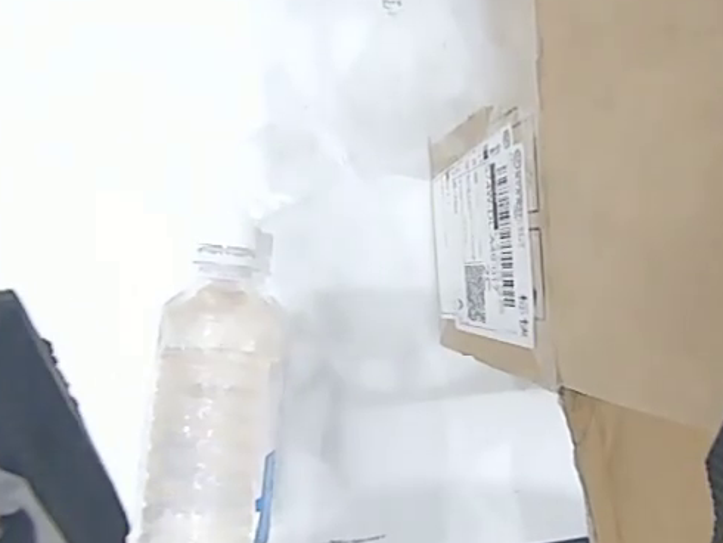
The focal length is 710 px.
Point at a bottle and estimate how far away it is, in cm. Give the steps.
Position in the image: (205, 431)
Endpoints: (153, 406), (278, 419)
Size in the image = √((278 − 153)² + (419 − 406)²) = 126 px
Actual size ≈ 6.0 cm
Distance = focal length × actual size / size in the image = 710 × 6.0 / 126 = 33.8 cm
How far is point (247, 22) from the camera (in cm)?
36.9
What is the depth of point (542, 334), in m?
0.229
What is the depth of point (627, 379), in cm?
18.0
